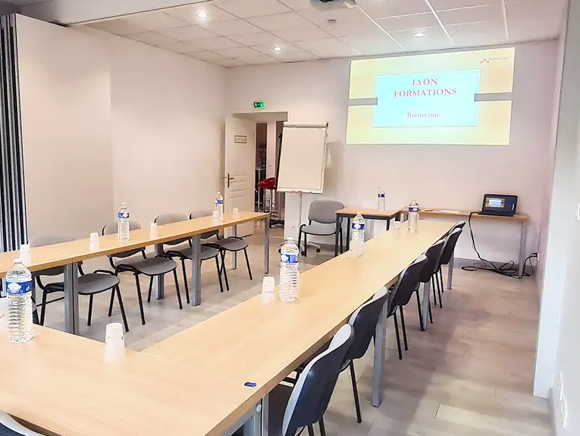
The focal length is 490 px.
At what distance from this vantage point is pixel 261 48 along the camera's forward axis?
6693 millimetres

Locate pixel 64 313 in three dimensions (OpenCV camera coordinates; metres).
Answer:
(-1.95, 0.82, 4.00)

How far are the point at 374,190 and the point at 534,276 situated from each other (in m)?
2.36

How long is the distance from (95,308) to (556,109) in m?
5.10

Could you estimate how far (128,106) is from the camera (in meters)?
6.25

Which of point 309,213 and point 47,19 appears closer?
point 47,19

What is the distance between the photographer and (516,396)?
318 centimetres

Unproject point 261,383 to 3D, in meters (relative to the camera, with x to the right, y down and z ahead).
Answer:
(-0.10, 0.52, 1.52)

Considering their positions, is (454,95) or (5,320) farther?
(454,95)

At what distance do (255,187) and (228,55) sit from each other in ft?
10.1

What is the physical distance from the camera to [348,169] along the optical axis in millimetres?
7564

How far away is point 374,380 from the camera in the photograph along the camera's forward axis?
3031mm

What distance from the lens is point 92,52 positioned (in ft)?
17.0

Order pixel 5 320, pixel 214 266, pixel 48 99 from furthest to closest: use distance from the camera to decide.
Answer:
pixel 214 266 → pixel 48 99 → pixel 5 320

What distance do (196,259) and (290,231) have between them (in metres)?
3.49

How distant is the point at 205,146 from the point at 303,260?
8.51 feet

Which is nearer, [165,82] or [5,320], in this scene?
[5,320]

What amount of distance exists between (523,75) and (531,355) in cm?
404

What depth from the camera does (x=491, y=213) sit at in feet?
21.5

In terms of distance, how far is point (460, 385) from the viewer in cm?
328

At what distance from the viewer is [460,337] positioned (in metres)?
4.14

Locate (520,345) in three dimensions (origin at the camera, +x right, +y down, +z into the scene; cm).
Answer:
(177, 100, 403)

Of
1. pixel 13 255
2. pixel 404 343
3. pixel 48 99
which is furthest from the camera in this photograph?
pixel 48 99
